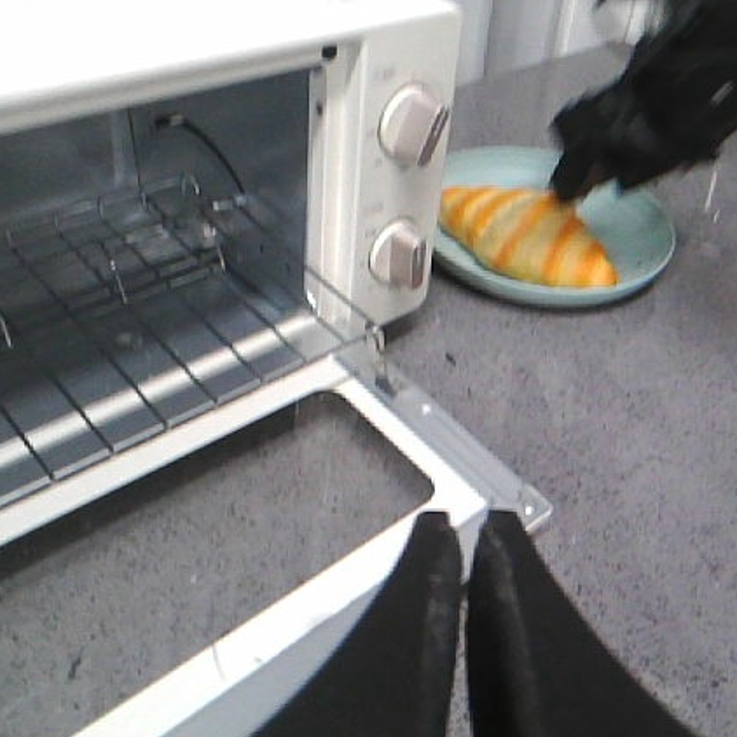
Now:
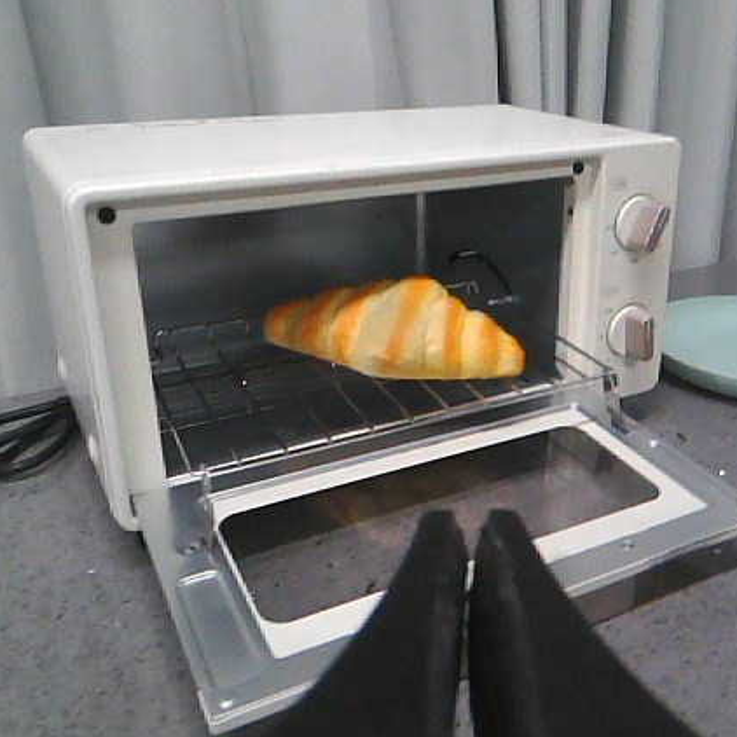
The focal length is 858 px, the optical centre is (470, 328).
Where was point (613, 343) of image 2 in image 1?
[376, 268]
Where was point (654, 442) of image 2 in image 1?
[425, 408]
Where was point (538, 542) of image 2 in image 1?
[291, 599]
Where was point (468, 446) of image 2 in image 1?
[198, 438]
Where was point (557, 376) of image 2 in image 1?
[307, 314]
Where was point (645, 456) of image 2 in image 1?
[415, 430]
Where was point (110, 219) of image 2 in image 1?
out of view
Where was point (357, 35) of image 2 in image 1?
out of view
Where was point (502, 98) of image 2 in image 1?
out of view
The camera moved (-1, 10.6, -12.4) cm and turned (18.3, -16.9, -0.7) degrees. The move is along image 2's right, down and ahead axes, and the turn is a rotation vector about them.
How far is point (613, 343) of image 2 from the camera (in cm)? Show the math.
Same point in image 1: (376, 268)
Lens distortion: small
With the camera's turn undone = (376, 268) rotated by (-18.3, 16.9, 0.7) degrees = (634, 550)
Parallax in y = 550 − 343 = 207 px
Pixels from centre = 550 − 328 = 222 px
Depth = (focal length × move down − pixels from centre × move ahead) / parallax = (858 × 10.6 − 222 × (-12.4)) / 207 = (9094.8 − (-2752.8)) / 207 = 11847.6 / 207 = 57.2 cm
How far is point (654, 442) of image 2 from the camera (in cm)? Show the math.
Same point in image 1: (425, 408)
Lens distortion: small
With the camera's turn undone = (425, 408) rotated by (-18.3, 16.9, 0.7) degrees = (689, 714)
Parallax in y = 714 − 442 = 272 px
Pixels from centre = 714 − 328 = 386 px
Depth = (focal length × move down − pixels from centre × move ahead) / parallax = (858 × 10.6 − 386 × (-12.4)) / 272 = (9094.8 − (-4786.4)) / 272 = 13881.2 / 272 = 51.0 cm
